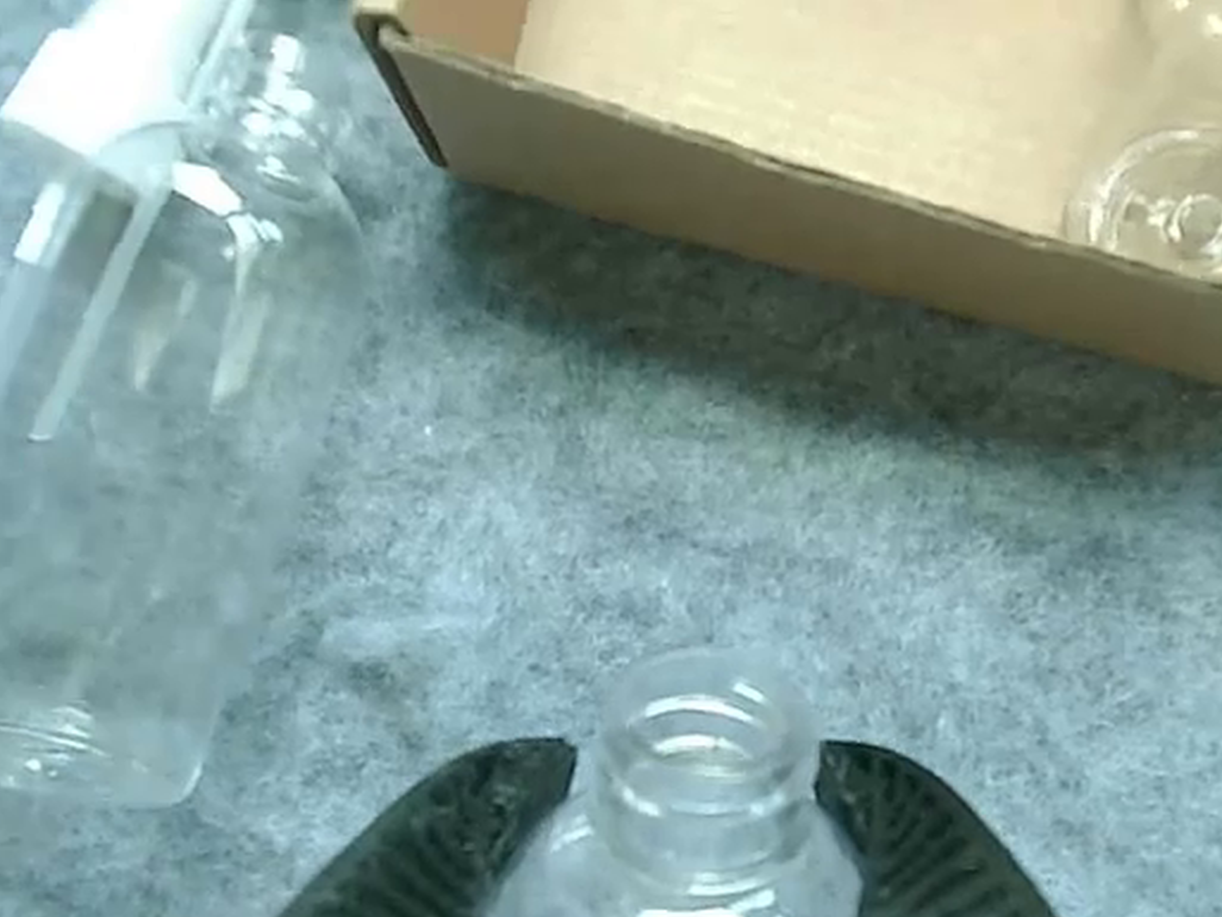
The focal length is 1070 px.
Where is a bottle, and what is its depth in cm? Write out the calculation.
Pixel: (129, 441)
Endpoints: (9, 785), (258, 37)
Apparent size = sqrt((258 - 9)**2 + (785 - 37)**2) = 788 px
Actual size ~ 12.9 cm
Depth = focal length * actual size / apparent size = 1070 * 12.9 / 788 = 17.5 cm
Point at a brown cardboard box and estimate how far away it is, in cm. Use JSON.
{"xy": [877, 132], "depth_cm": 17.9}
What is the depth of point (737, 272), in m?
0.177
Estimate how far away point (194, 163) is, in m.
0.180
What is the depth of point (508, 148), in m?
0.159
